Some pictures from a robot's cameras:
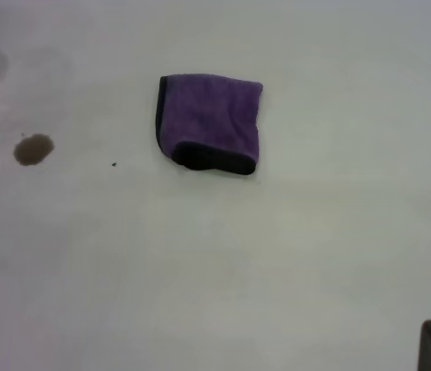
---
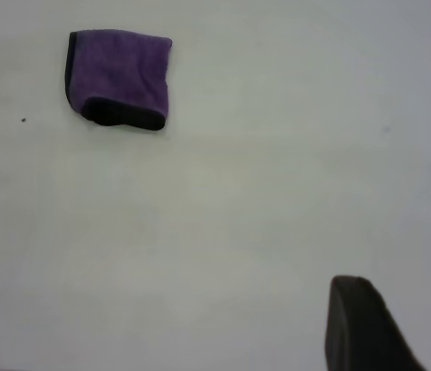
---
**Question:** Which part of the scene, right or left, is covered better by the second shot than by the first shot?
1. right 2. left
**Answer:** 1.

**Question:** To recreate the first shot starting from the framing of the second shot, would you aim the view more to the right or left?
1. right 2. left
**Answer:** 2.

